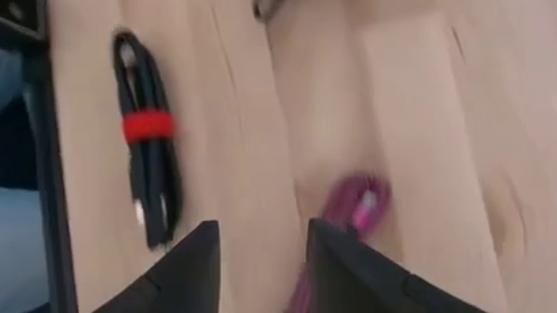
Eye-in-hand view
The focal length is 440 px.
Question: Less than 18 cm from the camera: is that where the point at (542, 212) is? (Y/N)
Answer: N

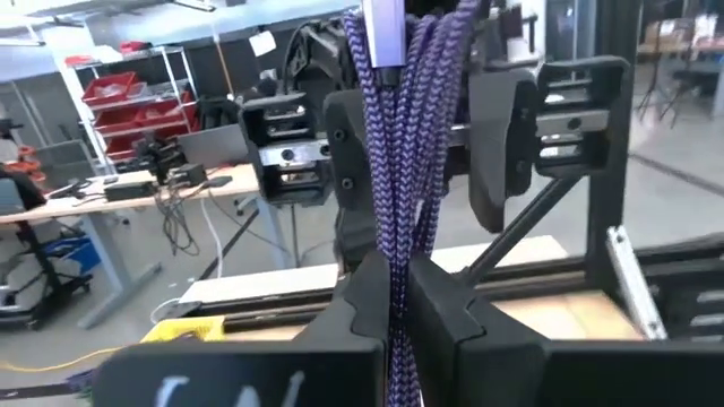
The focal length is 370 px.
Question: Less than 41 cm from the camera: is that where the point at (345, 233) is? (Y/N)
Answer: N

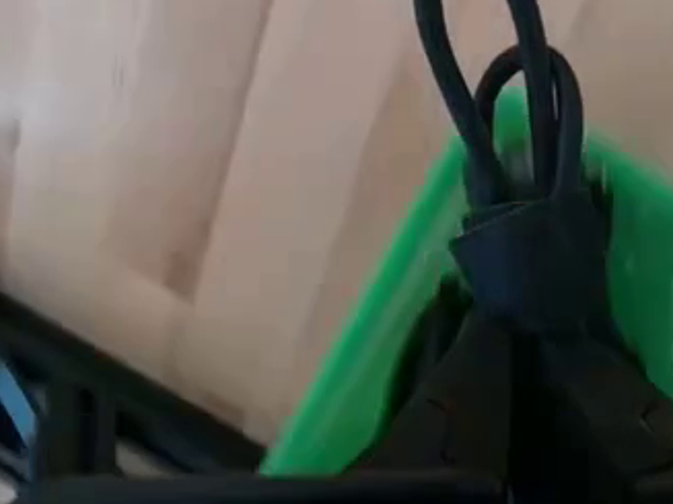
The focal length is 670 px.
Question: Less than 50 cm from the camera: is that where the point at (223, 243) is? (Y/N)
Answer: Y

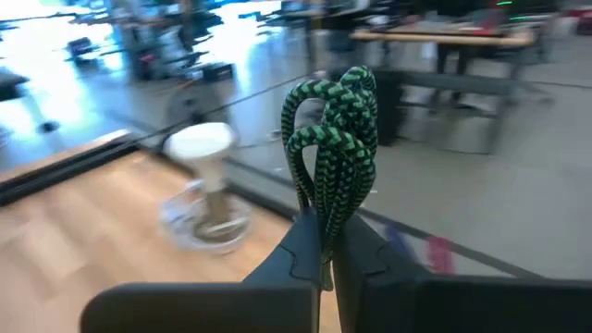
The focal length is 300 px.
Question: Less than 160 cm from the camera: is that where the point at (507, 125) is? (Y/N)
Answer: N

